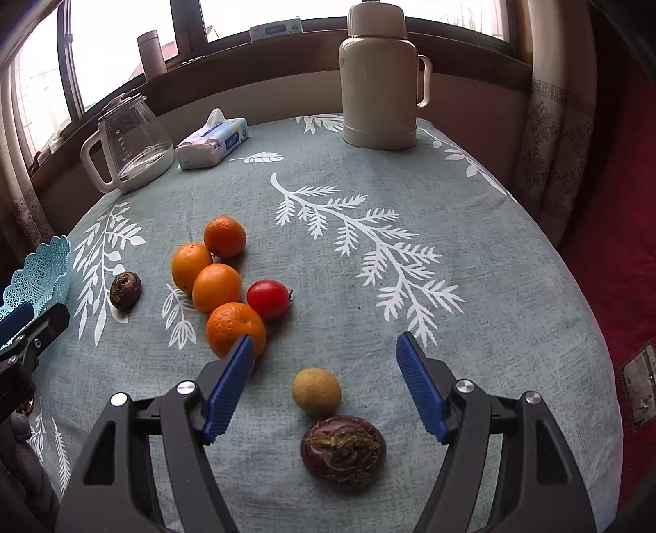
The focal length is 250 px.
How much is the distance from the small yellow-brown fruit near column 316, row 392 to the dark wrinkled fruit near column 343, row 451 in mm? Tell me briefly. About 35 millimeters apart.
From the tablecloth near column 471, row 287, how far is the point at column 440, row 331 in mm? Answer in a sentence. That's roughly 50 millimeters.
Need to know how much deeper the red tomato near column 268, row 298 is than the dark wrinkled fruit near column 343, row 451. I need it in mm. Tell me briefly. Approximately 68 millimeters.
